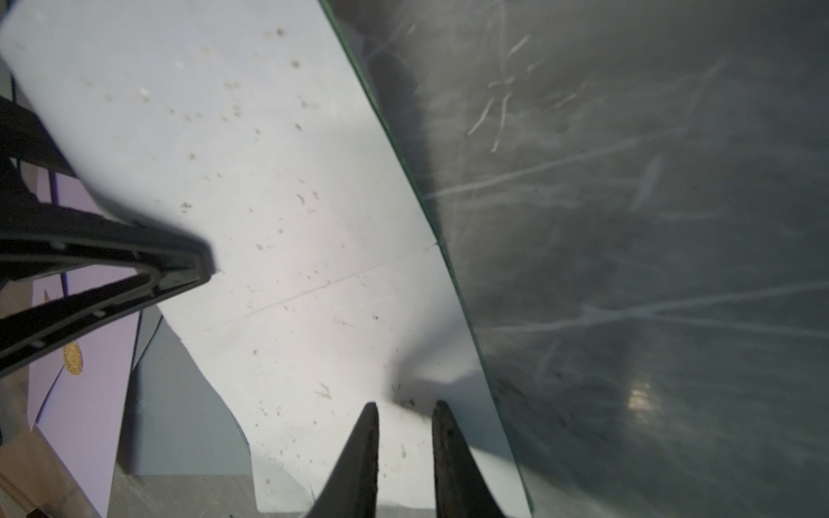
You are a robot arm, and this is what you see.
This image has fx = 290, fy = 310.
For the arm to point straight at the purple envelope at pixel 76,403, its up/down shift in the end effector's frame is 82 millimeters down.
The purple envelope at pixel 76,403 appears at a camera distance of 192 millimeters.
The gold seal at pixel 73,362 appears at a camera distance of 184 millimeters.
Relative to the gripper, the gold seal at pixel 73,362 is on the left.
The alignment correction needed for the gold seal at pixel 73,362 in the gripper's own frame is 212 millimeters left and 53 millimeters down.
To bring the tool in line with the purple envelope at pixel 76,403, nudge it left.
